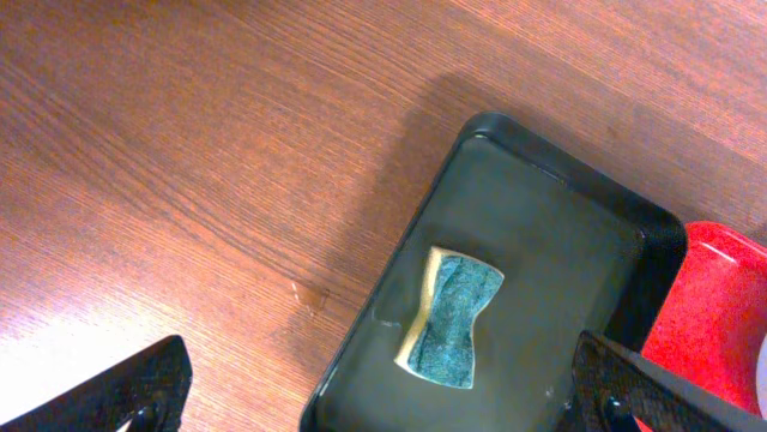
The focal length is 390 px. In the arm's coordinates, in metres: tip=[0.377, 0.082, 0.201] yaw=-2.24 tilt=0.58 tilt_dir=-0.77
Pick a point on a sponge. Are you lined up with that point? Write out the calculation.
Sponge: at (461, 281)
Going straight down, the gripper lands at: (366, 293)
Offset right in the picture ≈ 0.067 m
Offset up in the picture ≈ 0.010 m
Picture right, in the arm's axes = (cos(yaw), sin(yaw)) = (cos(-2.24), sin(-2.24)) = (-0.620, -0.784)
Picture up, in the arm's axes = (-sin(yaw), cos(yaw)) = (0.784, -0.620)
Move = offset right × picture right + offset up × picture up = 0.067 × (-0.620, -0.784) + 0.010 × (0.784, -0.620) = (-0.034, -0.059) m
Goal = tip + move = (0.377, 0.082) + (-0.034, -0.059) = (0.343, 0.023) m
Distance to move = √((-0.034)² + (-0.059)²) = 0.068 m
Lined up (within 0.02 m)? 0.068 ≥ 0.02, so no
